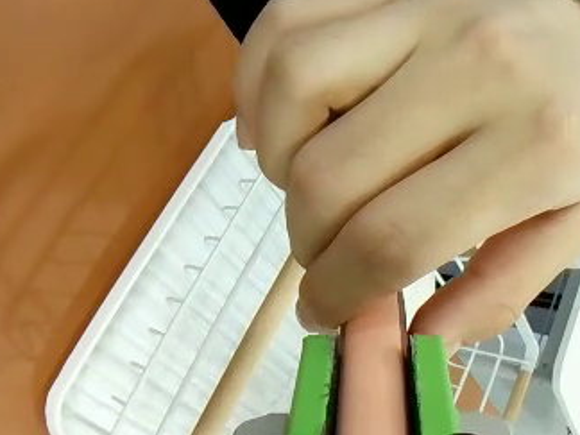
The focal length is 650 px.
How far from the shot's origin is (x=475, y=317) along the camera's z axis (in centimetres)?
17.7

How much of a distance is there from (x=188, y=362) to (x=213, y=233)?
10.1cm

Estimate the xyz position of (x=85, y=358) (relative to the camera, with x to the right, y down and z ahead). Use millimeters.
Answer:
(-136, 92, 407)

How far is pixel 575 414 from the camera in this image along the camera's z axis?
45.55 inches

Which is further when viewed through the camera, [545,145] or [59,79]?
[59,79]

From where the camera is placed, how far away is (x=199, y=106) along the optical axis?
0.48 metres

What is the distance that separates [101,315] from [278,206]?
18.8 centimetres

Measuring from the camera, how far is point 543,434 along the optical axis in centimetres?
157.3

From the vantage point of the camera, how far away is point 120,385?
442mm

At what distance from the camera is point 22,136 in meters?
0.38

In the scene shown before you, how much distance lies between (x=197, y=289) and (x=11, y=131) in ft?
0.61

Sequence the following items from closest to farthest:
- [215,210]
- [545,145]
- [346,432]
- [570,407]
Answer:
[346,432]
[545,145]
[215,210]
[570,407]

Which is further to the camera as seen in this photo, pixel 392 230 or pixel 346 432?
pixel 392 230

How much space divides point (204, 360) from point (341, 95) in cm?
37.7

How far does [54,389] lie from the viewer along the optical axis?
395 mm

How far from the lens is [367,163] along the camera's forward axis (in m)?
0.15

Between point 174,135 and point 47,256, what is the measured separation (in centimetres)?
12.9

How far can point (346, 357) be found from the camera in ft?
0.46

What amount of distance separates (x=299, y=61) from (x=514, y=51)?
53 mm

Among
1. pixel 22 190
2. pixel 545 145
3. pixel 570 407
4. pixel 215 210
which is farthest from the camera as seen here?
pixel 570 407

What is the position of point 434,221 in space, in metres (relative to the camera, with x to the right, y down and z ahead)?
(0.033, 0.001, 0.147)

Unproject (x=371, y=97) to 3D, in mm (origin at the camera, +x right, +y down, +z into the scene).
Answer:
(20, -30, 157)
